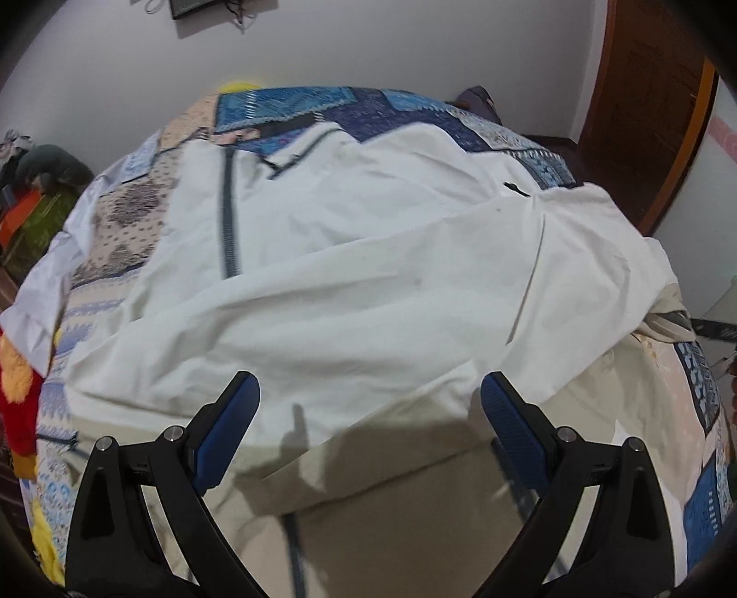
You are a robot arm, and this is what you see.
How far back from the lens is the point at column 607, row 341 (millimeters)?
136
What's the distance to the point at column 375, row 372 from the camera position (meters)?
0.153
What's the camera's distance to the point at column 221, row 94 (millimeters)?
402
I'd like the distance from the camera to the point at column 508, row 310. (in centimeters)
14.9
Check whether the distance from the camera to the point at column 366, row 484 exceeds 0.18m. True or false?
false
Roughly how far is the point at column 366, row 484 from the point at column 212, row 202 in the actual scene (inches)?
9.4
